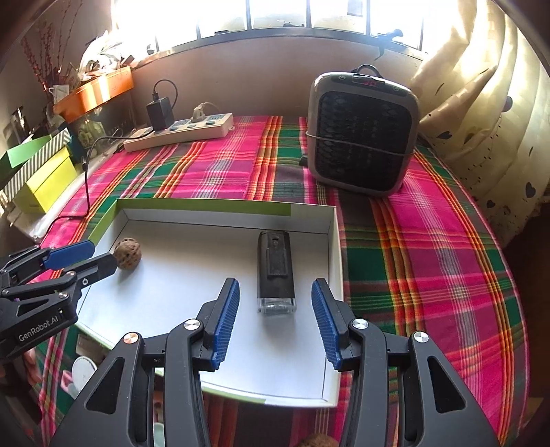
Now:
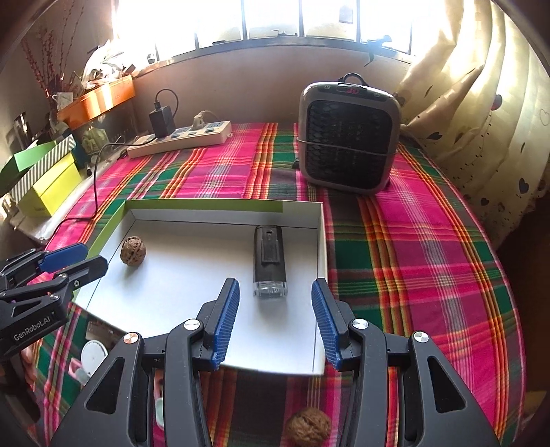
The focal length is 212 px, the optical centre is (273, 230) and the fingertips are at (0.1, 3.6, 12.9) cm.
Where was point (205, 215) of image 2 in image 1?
[204, 217]
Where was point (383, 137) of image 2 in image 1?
[401, 134]
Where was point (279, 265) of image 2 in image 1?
[287, 278]
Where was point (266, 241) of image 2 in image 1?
[272, 249]
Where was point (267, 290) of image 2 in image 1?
[273, 307]
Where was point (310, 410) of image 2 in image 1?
[319, 437]
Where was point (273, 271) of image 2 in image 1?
[281, 285]
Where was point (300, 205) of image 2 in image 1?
[311, 209]
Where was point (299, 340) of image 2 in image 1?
[308, 364]
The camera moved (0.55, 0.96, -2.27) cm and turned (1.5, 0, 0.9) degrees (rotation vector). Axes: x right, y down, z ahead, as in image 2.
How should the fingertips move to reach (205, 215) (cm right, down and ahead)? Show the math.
Same point in image 1: (204, 217)
Lens distortion: small
Corrected for the turn = (204, 217) rotated by (-1.5, 0, -0.9) degrees = (204, 224)
Parallax in y = 224 - 215 = 9 px, too small to triangulate
Depth by eye ≈ 22.1 cm
Right of the camera ≈ -7.4 cm
Down from the camera ≈ -1.6 cm
Offset = (right, down, depth) - fingertips = (-7.4, -1.6, 22.1) - (0.1, 3.6, 12.9) = (-7.5, -5.2, 9.2) cm
Would closing now pinch that exact spot? no
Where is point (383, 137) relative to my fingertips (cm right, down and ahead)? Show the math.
Same point in image 1: (401, 134)
Lens distortion: too large to triangulate
Depth by eye ≈ 18.5 cm
Right of the camera ≈ 11.5 cm
Down from the camera ≈ -9.9 cm
Offset = (right, down, depth) - fingertips = (11.5, -9.9, 18.5) - (0.1, 3.6, 12.9) = (11.4, -13.5, 5.6) cm
Would closing now pinch that exact spot? no
